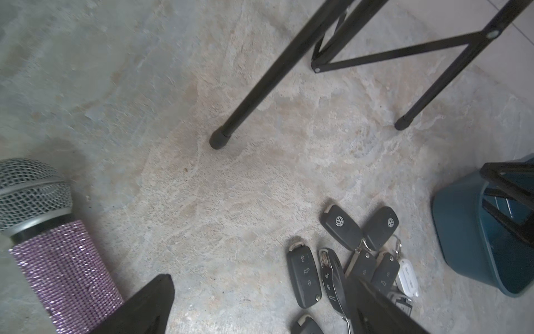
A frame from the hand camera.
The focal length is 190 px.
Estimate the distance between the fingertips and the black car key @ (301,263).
14.4 centimetres
